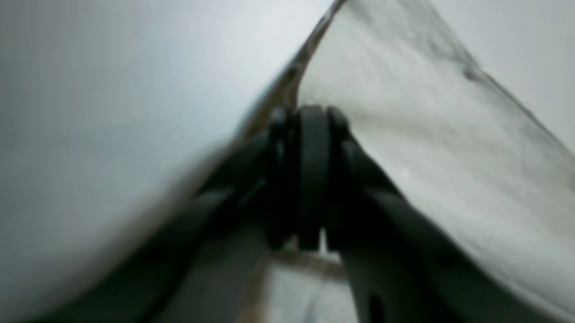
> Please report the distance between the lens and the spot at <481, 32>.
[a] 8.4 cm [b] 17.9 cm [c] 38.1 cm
b
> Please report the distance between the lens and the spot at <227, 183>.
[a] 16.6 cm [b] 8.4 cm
b
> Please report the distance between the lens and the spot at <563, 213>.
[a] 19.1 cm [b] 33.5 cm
a
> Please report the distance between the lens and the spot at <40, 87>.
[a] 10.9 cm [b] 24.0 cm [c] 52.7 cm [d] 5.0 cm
a
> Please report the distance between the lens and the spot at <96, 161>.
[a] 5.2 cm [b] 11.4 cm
b
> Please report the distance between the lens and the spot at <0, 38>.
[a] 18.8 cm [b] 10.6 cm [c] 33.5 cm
b
